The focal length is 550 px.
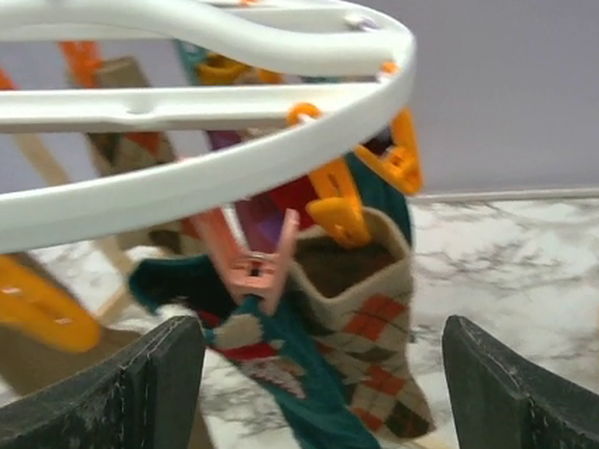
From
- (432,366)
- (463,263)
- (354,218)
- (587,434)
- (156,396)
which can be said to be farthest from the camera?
(463,263)

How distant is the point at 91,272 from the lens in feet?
2.747

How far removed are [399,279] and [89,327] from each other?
122 millimetres

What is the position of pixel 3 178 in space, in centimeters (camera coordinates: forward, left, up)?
(93.6, 48.2, 7.3)

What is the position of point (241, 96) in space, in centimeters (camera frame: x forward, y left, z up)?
(21.6, 2.2, 4.9)

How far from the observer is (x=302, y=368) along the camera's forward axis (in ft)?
0.771

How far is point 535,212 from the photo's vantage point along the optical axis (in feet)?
2.310

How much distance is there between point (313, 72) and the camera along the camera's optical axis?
0.254m

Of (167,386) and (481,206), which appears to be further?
(481,206)

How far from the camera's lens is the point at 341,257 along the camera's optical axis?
0.229 metres

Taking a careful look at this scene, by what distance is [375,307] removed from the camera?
23.4 cm

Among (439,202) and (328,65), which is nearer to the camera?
(328,65)

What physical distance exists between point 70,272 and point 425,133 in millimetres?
559

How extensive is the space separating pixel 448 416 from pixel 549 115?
37.4cm

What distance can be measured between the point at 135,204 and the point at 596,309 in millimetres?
587

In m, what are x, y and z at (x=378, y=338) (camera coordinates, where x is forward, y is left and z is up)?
(0.248, -0.036, -0.052)

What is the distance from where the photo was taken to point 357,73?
9.89 inches

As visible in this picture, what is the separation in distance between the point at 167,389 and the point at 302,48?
0.580 ft

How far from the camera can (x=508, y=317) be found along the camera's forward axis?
2.016ft

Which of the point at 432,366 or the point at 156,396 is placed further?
the point at 432,366

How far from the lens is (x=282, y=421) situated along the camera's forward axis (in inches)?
23.75

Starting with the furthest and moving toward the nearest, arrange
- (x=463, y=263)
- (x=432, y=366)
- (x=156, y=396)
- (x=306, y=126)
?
1. (x=463, y=263)
2. (x=432, y=366)
3. (x=306, y=126)
4. (x=156, y=396)
